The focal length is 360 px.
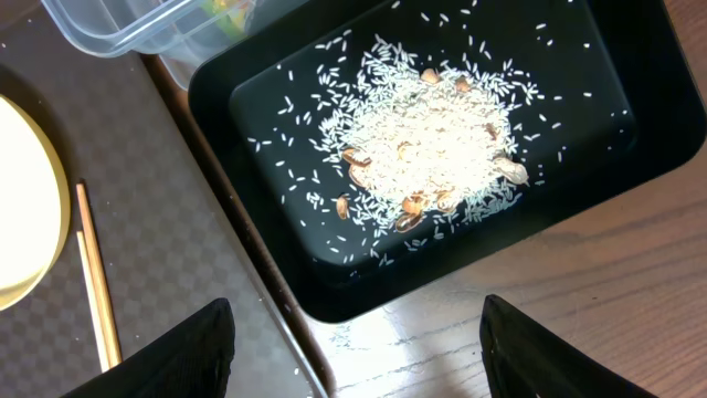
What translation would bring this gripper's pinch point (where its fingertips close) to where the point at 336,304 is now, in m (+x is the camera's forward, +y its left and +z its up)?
(0.164, 0.010, -0.043)

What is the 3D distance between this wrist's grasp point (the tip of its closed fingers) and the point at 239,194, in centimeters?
15.7

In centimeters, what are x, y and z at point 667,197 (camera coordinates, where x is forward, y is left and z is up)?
(25.4, -22.8, 0.0)

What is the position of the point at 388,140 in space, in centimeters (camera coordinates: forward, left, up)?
(25.1, -2.7, 3.9)

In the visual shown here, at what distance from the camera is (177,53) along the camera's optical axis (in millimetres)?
247

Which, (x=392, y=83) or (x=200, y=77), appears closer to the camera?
(x=200, y=77)

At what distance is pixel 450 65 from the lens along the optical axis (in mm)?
245

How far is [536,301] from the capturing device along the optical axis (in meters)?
0.272

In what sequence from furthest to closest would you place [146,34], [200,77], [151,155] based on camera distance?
1. [151,155]
2. [200,77]
3. [146,34]

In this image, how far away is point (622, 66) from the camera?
23.6 cm

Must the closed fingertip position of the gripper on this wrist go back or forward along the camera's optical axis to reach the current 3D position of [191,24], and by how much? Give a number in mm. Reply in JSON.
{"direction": "forward", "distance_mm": 87}

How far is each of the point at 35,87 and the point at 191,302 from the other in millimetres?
198

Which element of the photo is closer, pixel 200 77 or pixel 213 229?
pixel 200 77

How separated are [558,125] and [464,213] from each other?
0.089 metres

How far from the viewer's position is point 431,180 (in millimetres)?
253

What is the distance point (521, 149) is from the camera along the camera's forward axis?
251 mm

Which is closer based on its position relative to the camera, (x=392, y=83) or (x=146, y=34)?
(x=146, y=34)

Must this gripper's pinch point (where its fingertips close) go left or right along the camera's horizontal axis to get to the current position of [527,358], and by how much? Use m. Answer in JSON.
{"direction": "right", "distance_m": 0.034}

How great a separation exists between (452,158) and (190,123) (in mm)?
191

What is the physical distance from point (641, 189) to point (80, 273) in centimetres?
43.2

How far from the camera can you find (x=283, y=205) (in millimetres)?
267

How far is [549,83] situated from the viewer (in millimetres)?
244

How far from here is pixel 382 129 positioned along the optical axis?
9.89 inches

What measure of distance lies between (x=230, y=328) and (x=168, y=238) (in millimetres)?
209

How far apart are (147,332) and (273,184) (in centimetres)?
16.3

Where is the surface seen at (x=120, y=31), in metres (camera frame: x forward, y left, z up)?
(0.157, 0.101, 0.073)

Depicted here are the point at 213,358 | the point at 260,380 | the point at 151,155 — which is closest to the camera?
the point at 213,358
